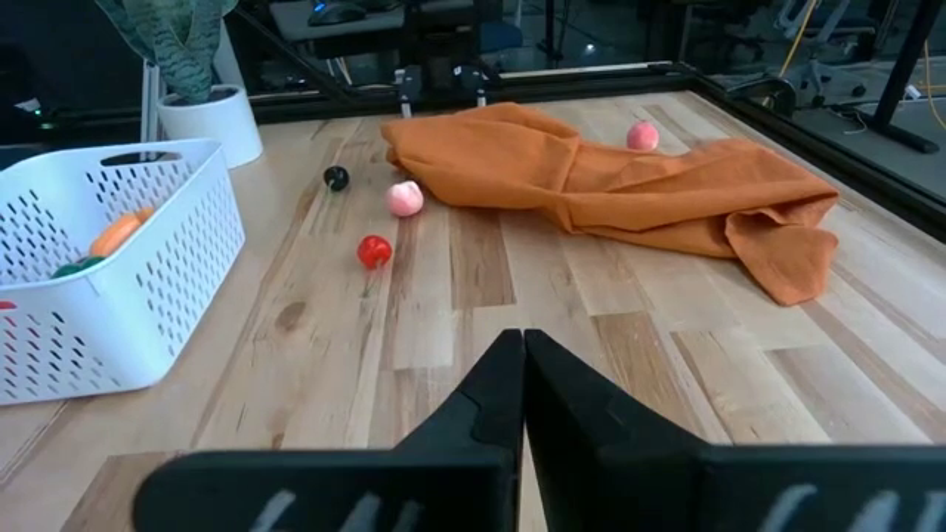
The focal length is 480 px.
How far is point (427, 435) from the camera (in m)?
0.061
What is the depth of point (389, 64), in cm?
110.8
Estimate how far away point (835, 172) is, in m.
0.444
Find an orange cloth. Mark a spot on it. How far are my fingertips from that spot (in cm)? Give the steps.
Where the fingertips would meet: at (522, 348), depth ≈ 10.9 cm
Orange cloth: at (727, 201), depth ≈ 34.7 cm
Forward = object depth − fingertip depth = 34.7 − 10.9 = 23.8 cm
Right of the fingertips ≈ 17.2 cm
Down from the fingertips ≈ -6.6 cm
Total distance = √(forward² + right² + down²) = √(23.8² + 17.2² + (-6.6)²) = 30.1 cm
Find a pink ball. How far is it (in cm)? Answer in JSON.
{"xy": [405, 197], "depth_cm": 42.6}
